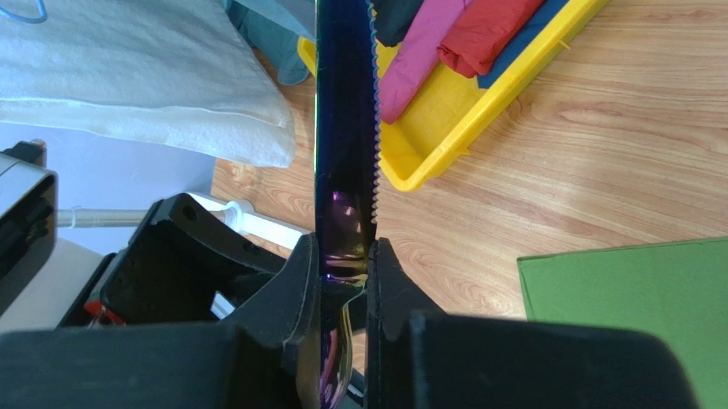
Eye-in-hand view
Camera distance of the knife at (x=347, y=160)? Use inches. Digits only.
4.5
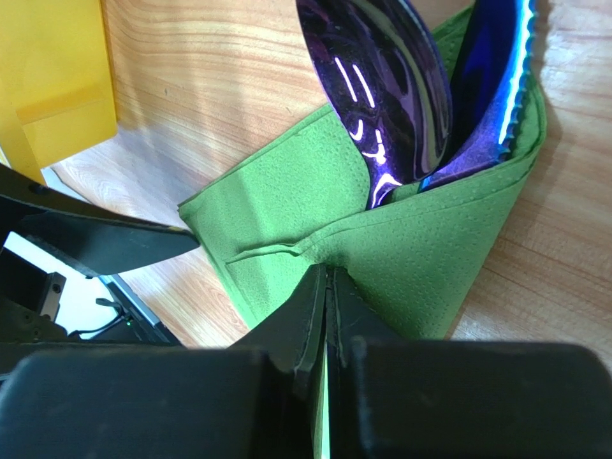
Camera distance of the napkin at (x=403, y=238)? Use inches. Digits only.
4.3
